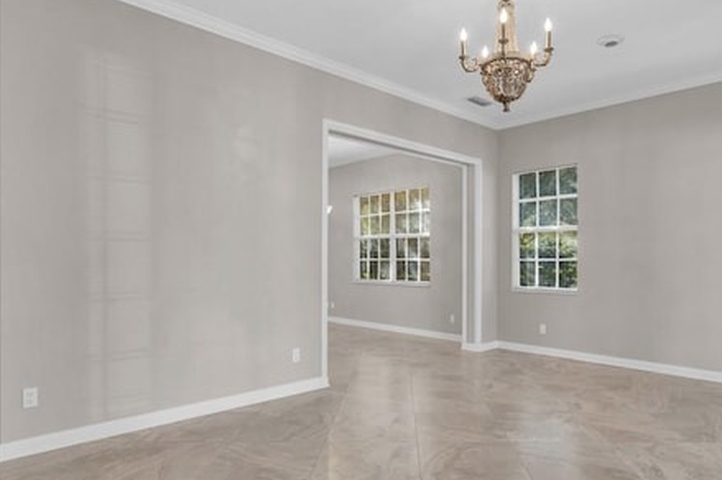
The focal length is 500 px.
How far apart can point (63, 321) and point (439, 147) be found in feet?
14.0

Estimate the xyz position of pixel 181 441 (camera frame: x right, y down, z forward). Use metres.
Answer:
(-1.18, 1.35, 3.40)

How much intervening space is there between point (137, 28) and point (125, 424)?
9.18 feet

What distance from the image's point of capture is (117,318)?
11.8ft

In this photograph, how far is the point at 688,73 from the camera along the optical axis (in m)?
4.91

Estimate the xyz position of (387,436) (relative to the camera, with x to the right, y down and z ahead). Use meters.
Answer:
(0.19, 1.35, 3.39)

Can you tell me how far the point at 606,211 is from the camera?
18.8 feet

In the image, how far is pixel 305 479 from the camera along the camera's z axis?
9.02ft

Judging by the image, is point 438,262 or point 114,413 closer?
point 114,413

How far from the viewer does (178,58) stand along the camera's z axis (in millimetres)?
3988

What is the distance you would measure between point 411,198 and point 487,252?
6.64 ft

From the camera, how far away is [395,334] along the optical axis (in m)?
8.06

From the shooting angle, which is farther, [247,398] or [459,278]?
[459,278]

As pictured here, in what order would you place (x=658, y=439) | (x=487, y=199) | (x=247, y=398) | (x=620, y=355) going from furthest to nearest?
(x=487, y=199) > (x=620, y=355) > (x=247, y=398) > (x=658, y=439)

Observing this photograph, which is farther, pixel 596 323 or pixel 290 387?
pixel 596 323

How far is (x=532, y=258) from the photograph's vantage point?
656 cm

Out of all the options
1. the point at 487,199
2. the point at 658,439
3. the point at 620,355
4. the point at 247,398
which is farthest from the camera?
the point at 487,199

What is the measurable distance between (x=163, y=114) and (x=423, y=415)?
3.00m

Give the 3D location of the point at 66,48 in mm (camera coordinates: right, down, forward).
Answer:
(-1896, -1236, 3503)

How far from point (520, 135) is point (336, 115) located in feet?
9.62

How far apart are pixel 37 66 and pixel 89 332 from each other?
5.65 ft

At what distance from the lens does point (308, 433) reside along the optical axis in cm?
349

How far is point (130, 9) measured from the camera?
12.4 ft
